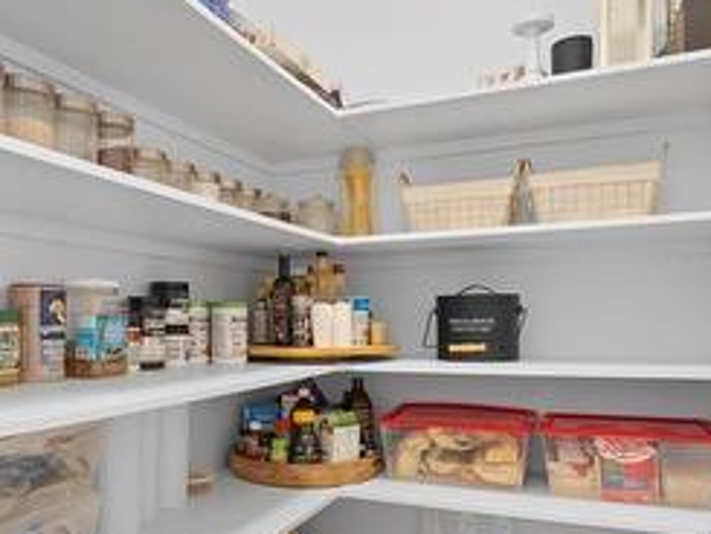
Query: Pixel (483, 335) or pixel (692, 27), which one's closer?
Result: Pixel (692, 27) is closer to the camera.
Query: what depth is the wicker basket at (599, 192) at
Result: The camera is 131 centimetres from the wicker basket at (599, 192).
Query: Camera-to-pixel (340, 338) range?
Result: It's 146 centimetres away.
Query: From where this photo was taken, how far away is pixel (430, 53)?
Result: Somewhere near 168 centimetres.
